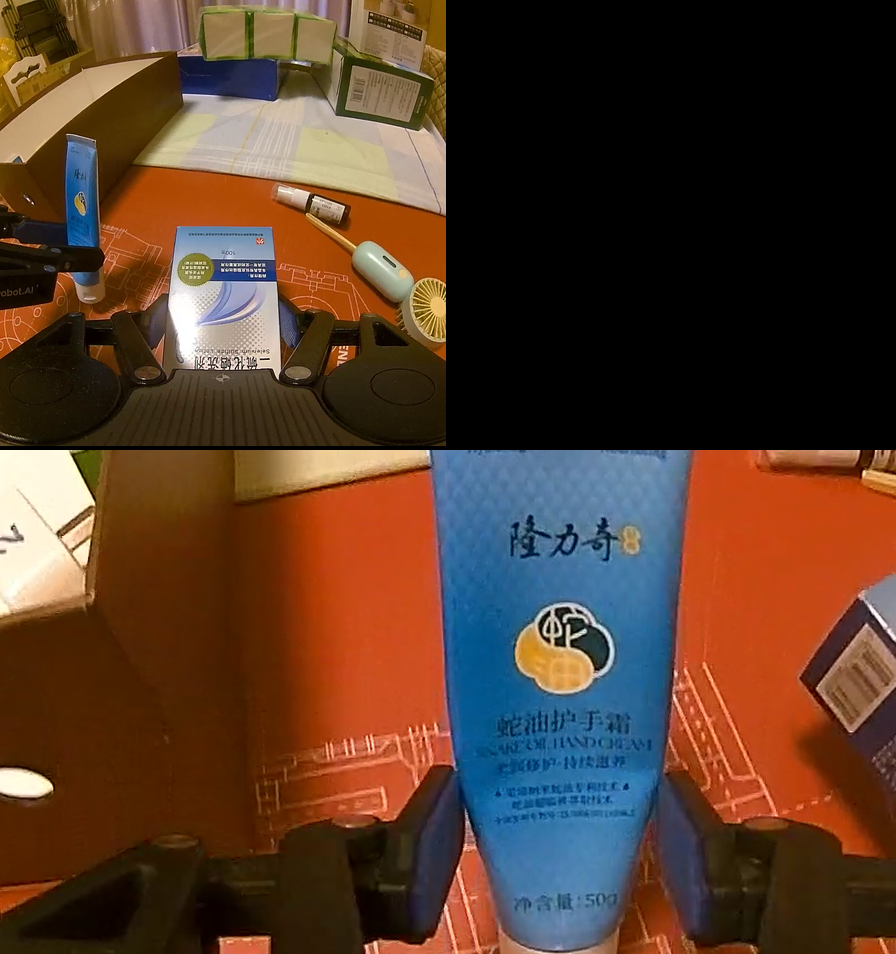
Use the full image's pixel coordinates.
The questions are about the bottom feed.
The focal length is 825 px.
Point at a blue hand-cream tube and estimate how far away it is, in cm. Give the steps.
Position in the image: (565, 649)
Endpoints: (447, 692), (670, 692)
Apparent size = 670 − 447 = 223 px
Actual size ≈ 3.9 cm
Distance from the camera = focal length × actual size ÷ apparent size = 825 × 3.9 ÷ 223 = 14.4 cm
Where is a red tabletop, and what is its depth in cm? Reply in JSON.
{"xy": [805, 549], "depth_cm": 30.1}
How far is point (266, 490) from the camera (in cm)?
30.3
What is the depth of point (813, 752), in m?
0.247
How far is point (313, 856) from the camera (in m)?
0.091
